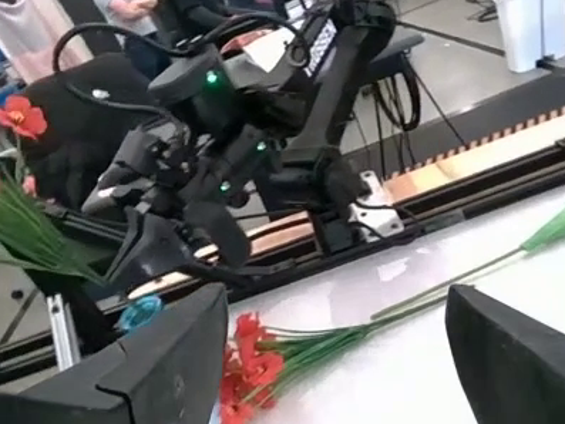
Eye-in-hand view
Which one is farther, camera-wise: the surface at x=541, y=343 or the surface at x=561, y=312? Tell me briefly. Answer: The surface at x=561, y=312.
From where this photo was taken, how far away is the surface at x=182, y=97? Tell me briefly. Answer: It's roughly 0.419 meters from the lens.
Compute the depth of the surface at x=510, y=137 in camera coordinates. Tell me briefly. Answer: The depth is 0.718 meters.
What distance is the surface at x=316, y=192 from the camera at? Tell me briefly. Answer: Depth: 0.558 meters.
